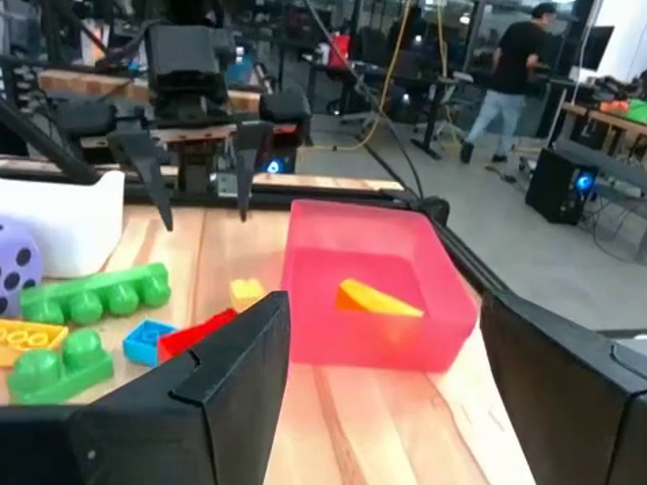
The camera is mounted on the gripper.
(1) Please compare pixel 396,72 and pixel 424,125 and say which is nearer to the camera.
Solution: Closer: pixel 396,72
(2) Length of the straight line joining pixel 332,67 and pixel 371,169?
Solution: Just about 0.90m.
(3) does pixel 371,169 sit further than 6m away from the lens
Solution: No
